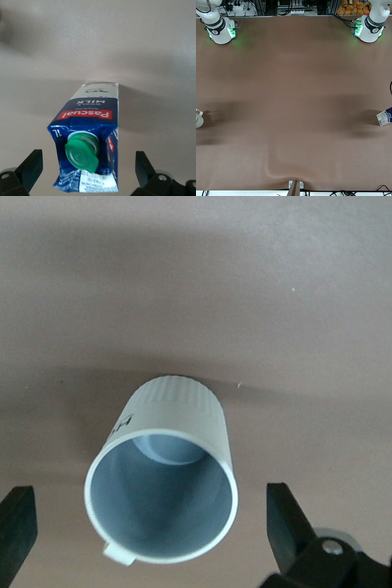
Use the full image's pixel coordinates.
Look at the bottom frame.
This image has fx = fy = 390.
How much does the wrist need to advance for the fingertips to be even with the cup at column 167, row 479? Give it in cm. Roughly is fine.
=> 12 centimetres
